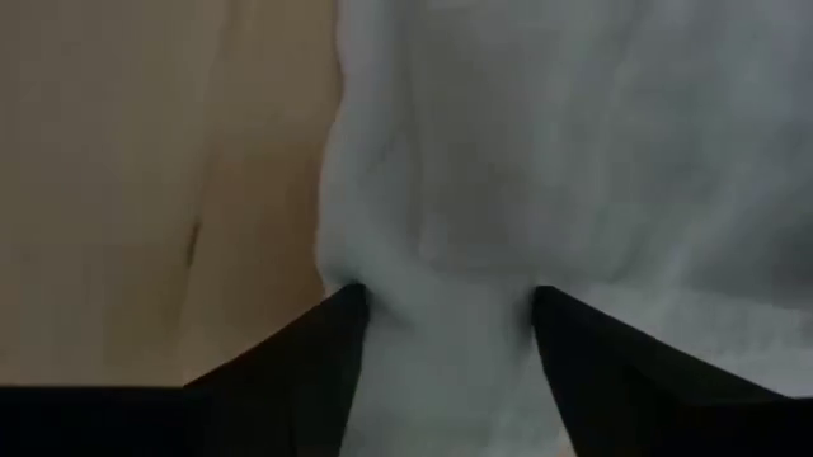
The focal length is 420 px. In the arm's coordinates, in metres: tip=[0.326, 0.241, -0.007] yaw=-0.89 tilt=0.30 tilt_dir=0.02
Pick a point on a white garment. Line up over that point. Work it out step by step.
White garment: at (572, 137)
Going straight down, the gripper lands at: (447, 299)
Gap right in the image ≈ 0.033 m
Gap up in the image ≈ 0.043 m
Image right, in the arm's axes = (cos(yaw), sin(yaw)) = (cos(-0.89), sin(-0.89)) = (0.629, -0.777)
Image up, in the arm's axes = (-sin(yaw), cos(yaw)) = (0.777, 0.629)
Move = gap right × image right + gap up × image up = 0.033 × (0.629, -0.777) + 0.043 × (0.777, 0.629) = (0.054, 0.001) m
Goal = tip + move = (0.326, 0.241) + (0.054, 0.001) = (0.380, 0.242) m
Distance to move = √(0.054² + 0.001²) = 0.054 m
Lined up before the move (within 0.02 m)? 0.054 ≥ 0.02, so no
